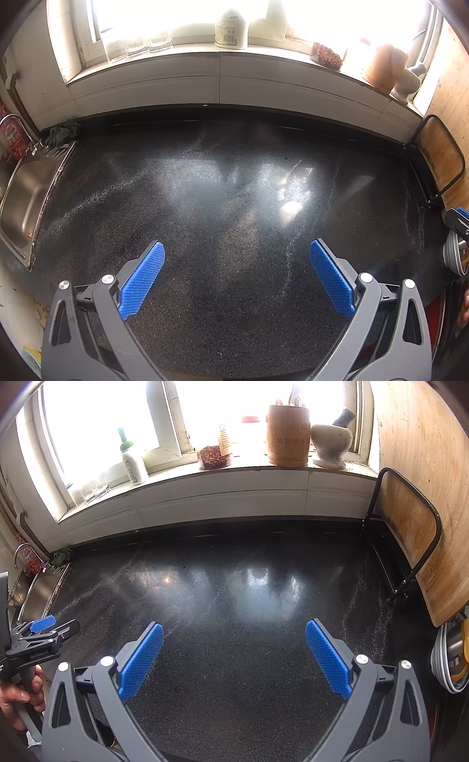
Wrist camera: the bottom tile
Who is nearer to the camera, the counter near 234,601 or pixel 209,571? counter near 234,601
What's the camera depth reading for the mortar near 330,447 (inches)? 10.8
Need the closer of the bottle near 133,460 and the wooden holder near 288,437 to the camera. wooden holder
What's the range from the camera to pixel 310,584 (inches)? 13.6
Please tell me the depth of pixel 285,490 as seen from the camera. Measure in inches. 14.6
